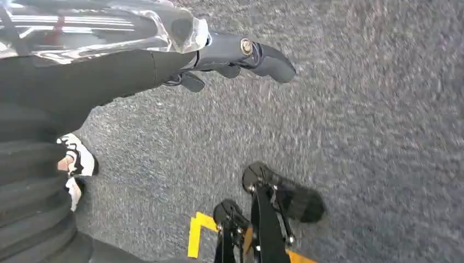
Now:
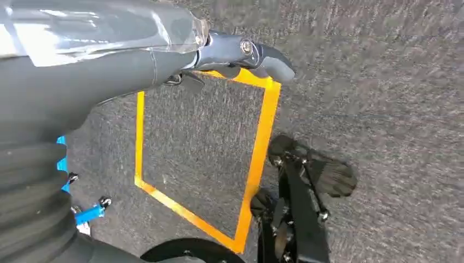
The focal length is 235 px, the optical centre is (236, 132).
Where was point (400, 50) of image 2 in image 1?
[372, 101]
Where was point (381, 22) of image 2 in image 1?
[358, 73]
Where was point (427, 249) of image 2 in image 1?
out of view
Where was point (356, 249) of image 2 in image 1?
out of view
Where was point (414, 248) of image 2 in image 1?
out of view
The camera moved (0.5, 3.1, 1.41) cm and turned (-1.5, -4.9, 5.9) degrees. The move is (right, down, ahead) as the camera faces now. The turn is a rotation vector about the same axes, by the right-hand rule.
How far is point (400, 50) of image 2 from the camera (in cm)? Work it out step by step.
Match in image 1: (372, 101)
Lens distortion: small
Corrected for the turn = (372, 101) rotated by (1.5, 4.9, -5.9) degrees = (396, 77)
Parallax in y = 77 - 50 = 27 px
Pixels from centre = 77 - 132 = -55 px
Depth = (focal length × move down - pixels from centre × move ahead) / parallax = (235 × 3.1 - (-55) × 1.41) / 27 = (728.5 - (-77.55)) / 27 = 806.05 / 27 = 29.9 cm
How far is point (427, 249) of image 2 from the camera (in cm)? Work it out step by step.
Match in image 1: out of view, so can't triangulate
Depth ≈ 32.2 cm
